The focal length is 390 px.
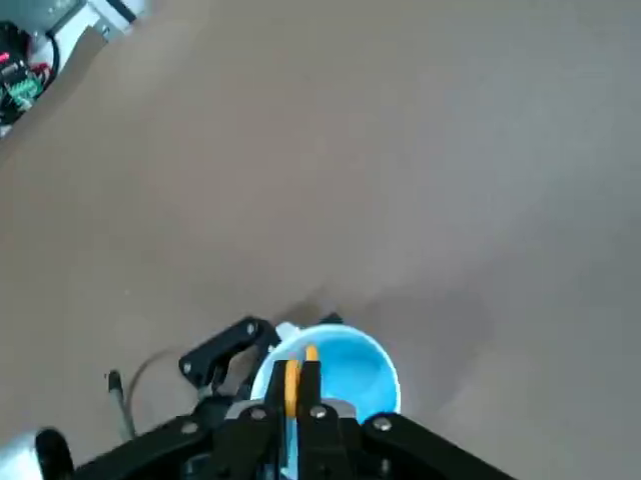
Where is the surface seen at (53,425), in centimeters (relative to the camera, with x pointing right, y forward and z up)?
(-24.0, 34.5, -16.5)

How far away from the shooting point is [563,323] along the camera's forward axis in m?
0.25

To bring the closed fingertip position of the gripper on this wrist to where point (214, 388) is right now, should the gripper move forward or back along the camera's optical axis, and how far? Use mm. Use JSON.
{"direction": "forward", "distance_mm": 82}

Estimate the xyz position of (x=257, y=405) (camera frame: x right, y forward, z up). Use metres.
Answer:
(-0.019, 0.113, -0.048)

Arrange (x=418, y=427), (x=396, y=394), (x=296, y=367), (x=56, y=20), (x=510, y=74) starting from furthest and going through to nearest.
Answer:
1. (x=56, y=20)
2. (x=510, y=74)
3. (x=396, y=394)
4. (x=296, y=367)
5. (x=418, y=427)

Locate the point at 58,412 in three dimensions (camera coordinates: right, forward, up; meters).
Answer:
(-0.237, 0.346, -0.154)

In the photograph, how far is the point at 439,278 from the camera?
10.74 inches

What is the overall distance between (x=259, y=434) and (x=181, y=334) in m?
0.25

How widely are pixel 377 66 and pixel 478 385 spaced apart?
25.3 centimetres

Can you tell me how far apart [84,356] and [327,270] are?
239 millimetres

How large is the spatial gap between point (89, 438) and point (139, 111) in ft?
1.00

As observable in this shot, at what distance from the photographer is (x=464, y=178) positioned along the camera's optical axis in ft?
0.92

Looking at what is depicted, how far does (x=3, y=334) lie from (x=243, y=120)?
1.050 feet

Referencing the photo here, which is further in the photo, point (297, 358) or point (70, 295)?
point (70, 295)

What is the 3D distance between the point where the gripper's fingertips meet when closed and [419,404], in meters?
0.14

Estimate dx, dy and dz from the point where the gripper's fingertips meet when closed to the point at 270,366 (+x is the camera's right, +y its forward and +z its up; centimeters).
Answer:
(-1.6, 3.3, -0.6)

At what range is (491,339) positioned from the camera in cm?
25.6

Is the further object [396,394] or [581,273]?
[581,273]

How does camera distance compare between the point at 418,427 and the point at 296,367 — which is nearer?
the point at 418,427

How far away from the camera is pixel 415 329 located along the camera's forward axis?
0.27m

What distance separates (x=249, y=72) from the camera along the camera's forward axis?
351 mm

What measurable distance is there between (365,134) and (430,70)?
70 millimetres

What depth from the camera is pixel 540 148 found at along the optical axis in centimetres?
26.8

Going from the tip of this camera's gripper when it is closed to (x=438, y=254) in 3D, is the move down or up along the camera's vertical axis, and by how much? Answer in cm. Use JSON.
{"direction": "up", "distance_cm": 4.5}

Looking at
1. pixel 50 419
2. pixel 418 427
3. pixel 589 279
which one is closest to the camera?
pixel 418 427

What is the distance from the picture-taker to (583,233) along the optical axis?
0.825ft

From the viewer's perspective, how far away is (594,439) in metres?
0.23
